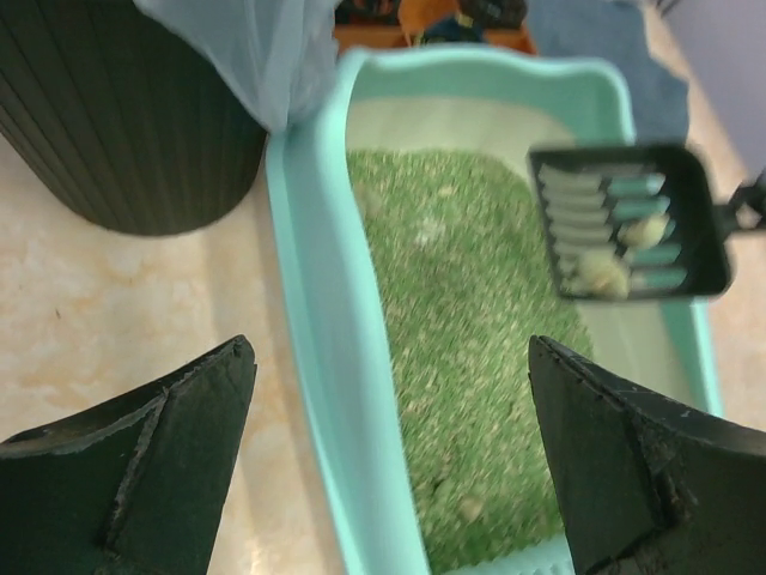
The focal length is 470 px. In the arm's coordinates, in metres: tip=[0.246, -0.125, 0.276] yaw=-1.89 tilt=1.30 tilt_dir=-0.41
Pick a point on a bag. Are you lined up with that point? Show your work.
Bag: at (272, 48)
Spot straight below the gripper: (319, 422)
Gap right in the image ≈ -0.051 m
Gap up in the image ≈ 0.142 m
Image right, in the arm's axes = (cos(yaw), sin(yaw)) = (cos(-1.89), sin(-1.89)) = (-0.314, -0.949)
Image up, in the arm's axes = (-sin(yaw), cos(yaw)) = (0.949, -0.314)
Move = gap right × image right + gap up × image up = -0.051 × (-0.314, -0.949) + 0.142 × (0.949, -0.314) = (0.151, 0.004) m
Goal = tip + move = (0.246, -0.125) + (0.151, 0.004) = (0.397, -0.121) m
Distance to move = √(0.151² + 0.004²) = 0.151 m
Lined up (within 0.02 m)? 0.151 ≥ 0.02, so no
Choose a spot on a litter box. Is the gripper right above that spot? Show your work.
Litter box: at (496, 102)
Spot straight below the gripper: (319, 422)
Gap right in the image ≈ 0.147 m
Gap up in the image ≈ 0.296 m
Image right, in the arm's axes = (cos(yaw), sin(yaw)) = (cos(-1.89), sin(-1.89)) = (-0.314, -0.949)
Image up, in the arm's axes = (-sin(yaw), cos(yaw)) = (0.949, -0.314)
Move = gap right × image right + gap up × image up = 0.147 × (-0.314, -0.949) + 0.296 × (0.949, -0.314) = (0.235, -0.232) m
Goal = tip + move = (0.246, -0.125) + (0.235, -0.232) = (0.481, -0.357) m
Distance to move = √(0.235² + (-0.232)²) = 0.330 m
Lined up (within 0.02 m)? 0.330 ≥ 0.02, so no
